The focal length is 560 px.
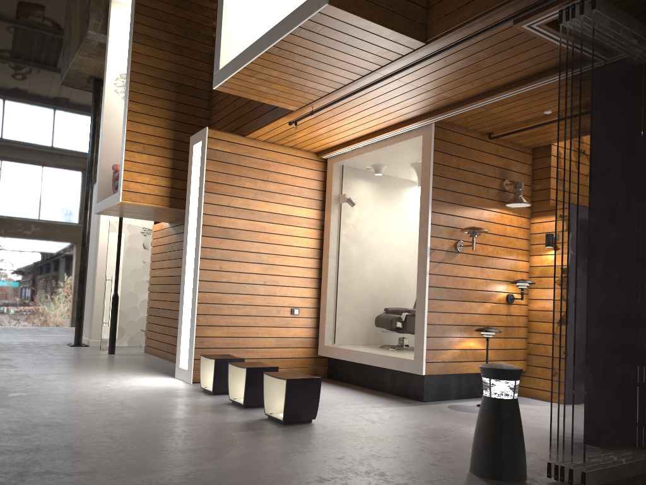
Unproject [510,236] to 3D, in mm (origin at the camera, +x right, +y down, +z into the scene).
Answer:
(2253, -407, 6706)

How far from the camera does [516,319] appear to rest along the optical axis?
673cm

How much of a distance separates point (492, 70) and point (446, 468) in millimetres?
3246

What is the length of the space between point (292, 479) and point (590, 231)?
7.52 ft

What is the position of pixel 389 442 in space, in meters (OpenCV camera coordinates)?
(0.50, 1.30, 4.24)

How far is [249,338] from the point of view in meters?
7.02

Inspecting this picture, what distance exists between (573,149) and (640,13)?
115 centimetres

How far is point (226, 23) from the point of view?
17.8 ft

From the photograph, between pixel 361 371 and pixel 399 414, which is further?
pixel 361 371

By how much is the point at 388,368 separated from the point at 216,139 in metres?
3.43

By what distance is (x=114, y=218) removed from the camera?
10.7 meters

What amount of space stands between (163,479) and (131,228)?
806 centimetres

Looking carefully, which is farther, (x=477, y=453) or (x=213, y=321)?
(x=213, y=321)

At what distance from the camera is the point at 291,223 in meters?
7.40

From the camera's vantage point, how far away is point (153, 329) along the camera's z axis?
375 inches

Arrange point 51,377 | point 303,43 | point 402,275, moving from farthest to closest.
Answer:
point 402,275 > point 51,377 > point 303,43

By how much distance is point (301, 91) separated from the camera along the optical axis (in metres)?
5.42

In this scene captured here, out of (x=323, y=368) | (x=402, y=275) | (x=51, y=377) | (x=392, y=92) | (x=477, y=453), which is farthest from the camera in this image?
(x=402, y=275)

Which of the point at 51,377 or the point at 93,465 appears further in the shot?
the point at 51,377

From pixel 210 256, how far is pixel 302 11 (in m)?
3.40

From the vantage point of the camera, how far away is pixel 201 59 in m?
7.99

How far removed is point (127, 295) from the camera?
34.1ft

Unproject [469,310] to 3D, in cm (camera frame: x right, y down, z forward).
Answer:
(164, 45, 628)
